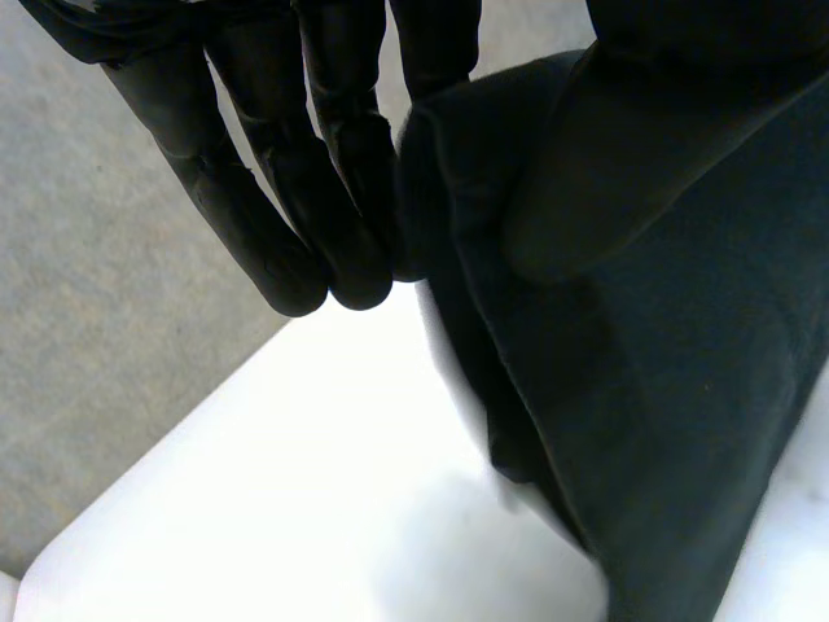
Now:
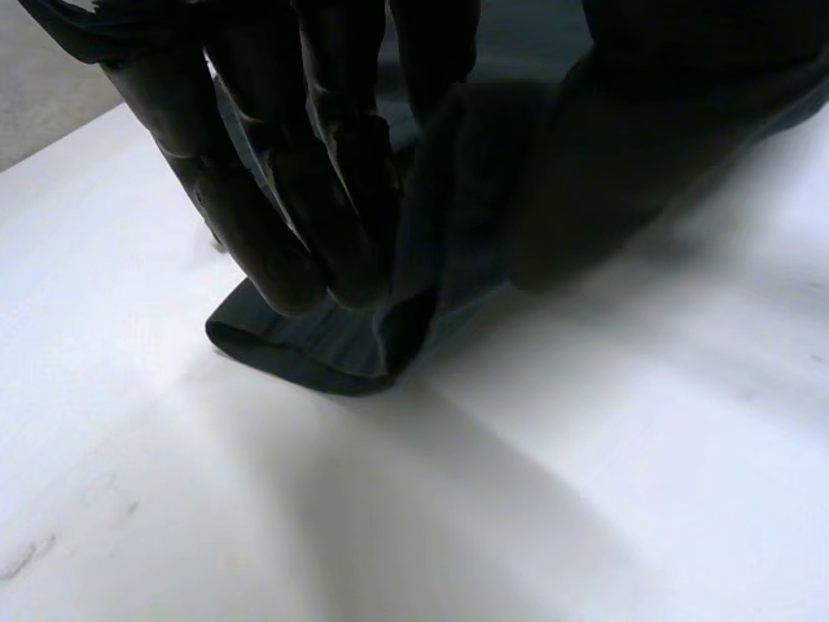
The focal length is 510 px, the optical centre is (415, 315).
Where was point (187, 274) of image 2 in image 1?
[410, 488]
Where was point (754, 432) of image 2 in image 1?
out of view
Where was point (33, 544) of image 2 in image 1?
out of view
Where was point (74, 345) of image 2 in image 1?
[329, 563]
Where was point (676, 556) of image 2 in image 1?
out of view
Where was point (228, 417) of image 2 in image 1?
out of view
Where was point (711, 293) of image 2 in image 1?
out of view
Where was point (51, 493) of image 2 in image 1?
out of view
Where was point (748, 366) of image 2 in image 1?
out of view
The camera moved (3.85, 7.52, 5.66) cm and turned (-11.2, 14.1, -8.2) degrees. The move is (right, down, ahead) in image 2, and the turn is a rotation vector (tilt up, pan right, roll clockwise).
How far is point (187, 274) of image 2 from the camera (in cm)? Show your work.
Same point in image 1: (410, 488)
Lens distortion: small
Corrected for the turn = (410, 488) rotated by (11.2, -14.1, 8.2) degrees = (267, 375)
Shift in y = 375 - 274 = 101 px
Pixels from centre = 375 - 315 = 60 px
Depth = (focal length * move down - pixels from centre * move ahead) / shift = (510 * 7.52 - 60 * 5.66) / 101 = (3835.2 - 339.6) / 101 = 3495.6 / 101 = 34.6 cm
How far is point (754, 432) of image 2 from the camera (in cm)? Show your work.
Same point in image 1: out of view, so can't triangulate
Depth by eye: about 17.8 cm
